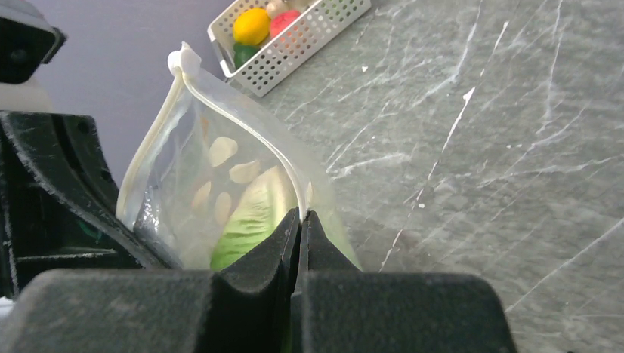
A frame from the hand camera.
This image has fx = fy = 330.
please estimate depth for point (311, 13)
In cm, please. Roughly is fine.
Maybe 56 centimetres.
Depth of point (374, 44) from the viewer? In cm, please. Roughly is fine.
55 centimetres or so.
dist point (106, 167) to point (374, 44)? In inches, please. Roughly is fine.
The distance is about 19 inches.
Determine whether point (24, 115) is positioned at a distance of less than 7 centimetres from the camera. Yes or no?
no
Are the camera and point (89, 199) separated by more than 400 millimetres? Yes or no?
no
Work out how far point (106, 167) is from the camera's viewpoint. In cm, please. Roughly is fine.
Maybe 20 centimetres.
